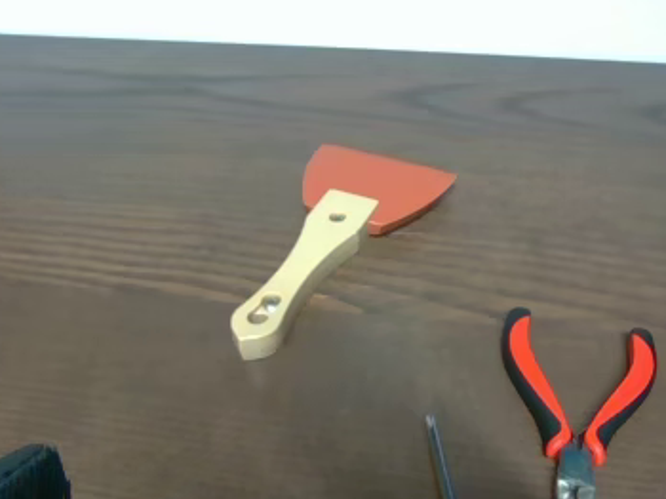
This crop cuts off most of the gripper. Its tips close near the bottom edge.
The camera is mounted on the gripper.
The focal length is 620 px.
gripper advance to level with the pliers: 123 mm
the orange scraper along-axis offset from the gripper tips: 297 mm
the pliers lateral side relative to the gripper: right
